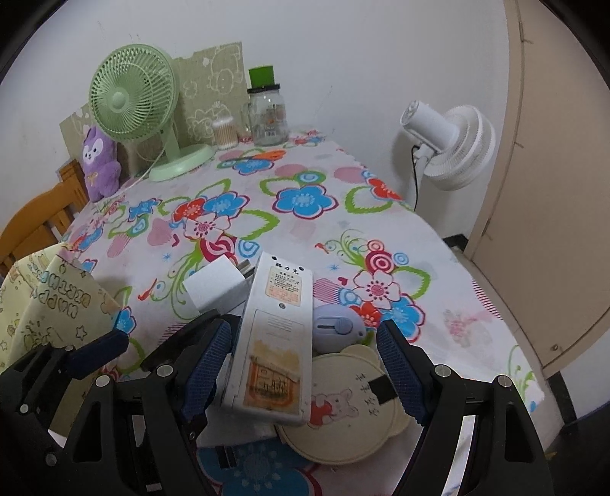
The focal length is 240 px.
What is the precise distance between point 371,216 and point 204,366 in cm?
23.1

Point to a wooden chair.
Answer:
[34, 224]

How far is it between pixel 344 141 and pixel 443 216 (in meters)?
0.648

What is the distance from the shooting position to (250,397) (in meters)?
0.094

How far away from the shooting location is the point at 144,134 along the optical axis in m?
0.335

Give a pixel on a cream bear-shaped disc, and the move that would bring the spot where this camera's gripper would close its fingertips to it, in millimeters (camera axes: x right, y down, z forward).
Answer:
(343, 412), offset (23, 52, -13)

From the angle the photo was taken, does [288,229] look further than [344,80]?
No

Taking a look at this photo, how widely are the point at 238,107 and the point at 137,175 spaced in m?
0.330

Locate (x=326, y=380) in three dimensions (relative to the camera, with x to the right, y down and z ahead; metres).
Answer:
(0.015, 0.073, 0.131)

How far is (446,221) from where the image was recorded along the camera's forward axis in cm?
98.9

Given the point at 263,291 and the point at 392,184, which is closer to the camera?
the point at 263,291

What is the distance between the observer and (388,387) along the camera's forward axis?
12.4 centimetres

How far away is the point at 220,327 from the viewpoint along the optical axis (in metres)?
0.105

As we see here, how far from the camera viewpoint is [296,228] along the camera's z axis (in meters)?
0.251

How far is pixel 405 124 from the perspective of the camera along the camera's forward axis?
50.5 cm

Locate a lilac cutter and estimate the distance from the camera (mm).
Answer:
(337,332), 152 mm

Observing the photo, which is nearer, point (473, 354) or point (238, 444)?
point (238, 444)

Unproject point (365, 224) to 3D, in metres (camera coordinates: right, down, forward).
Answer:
(0.068, -0.041, 0.247)

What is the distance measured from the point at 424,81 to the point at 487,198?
0.680 metres

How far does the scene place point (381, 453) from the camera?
0.325 ft
